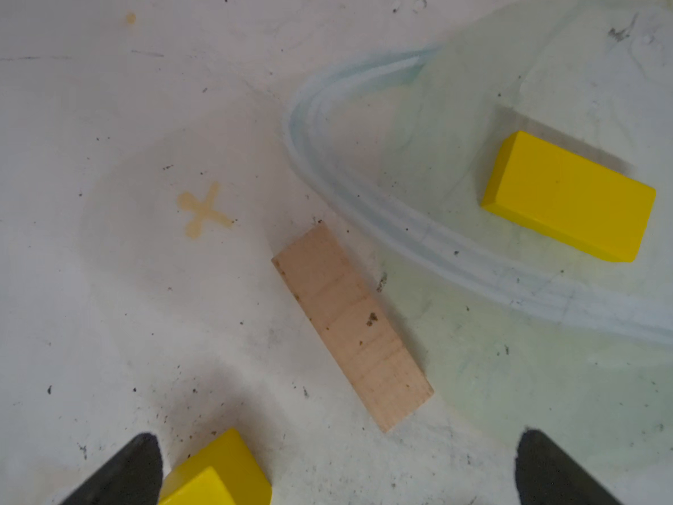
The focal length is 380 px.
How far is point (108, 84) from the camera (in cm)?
16.0
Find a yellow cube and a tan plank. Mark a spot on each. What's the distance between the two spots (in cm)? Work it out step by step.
Yellow cube: pixel (216, 491), depth ≈ 12.7 cm
Tan plank: pixel (326, 285), depth ≈ 14.6 cm
Gap in the image plane ≈ 7.1 cm
Depth gap = 14.6 − 12.7 = 1.9 cm
Distance = √(gap in the image plane² + depth gap²) = √(7.1² + 1.9²) = 7.3 cm
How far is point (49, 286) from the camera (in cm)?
15.5
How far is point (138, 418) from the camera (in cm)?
15.4
